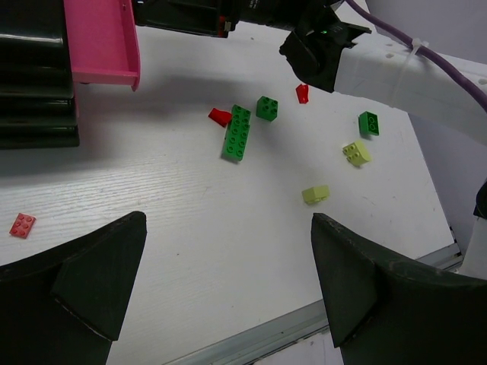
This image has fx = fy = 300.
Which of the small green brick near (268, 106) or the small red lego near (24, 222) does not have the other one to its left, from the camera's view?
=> the small red lego
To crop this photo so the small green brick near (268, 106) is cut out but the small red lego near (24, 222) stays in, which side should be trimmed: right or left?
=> right
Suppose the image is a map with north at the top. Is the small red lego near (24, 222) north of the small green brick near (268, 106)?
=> no
